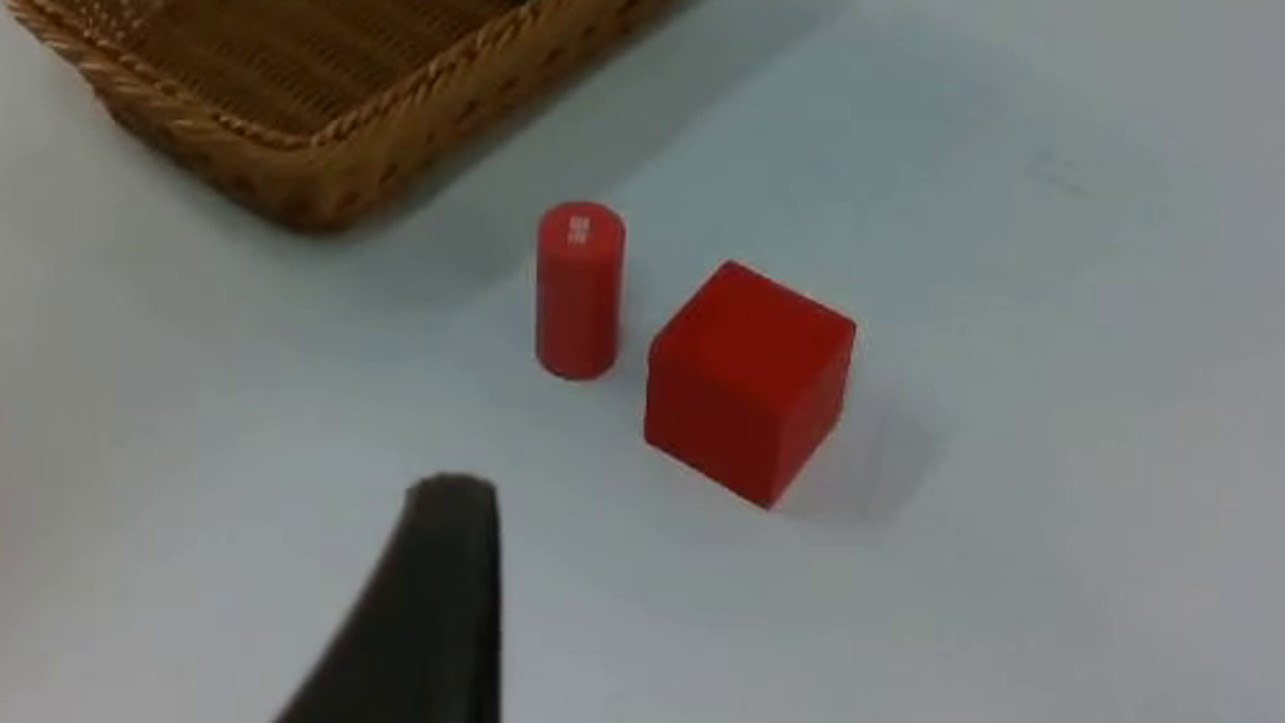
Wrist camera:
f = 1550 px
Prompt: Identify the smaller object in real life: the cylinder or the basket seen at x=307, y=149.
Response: cylinder

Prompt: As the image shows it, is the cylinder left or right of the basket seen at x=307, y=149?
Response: right

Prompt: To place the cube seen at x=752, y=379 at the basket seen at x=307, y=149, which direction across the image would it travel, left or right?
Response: left

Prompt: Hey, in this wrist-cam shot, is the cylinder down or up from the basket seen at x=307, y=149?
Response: down

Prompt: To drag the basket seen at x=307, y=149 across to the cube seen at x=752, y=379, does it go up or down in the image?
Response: down

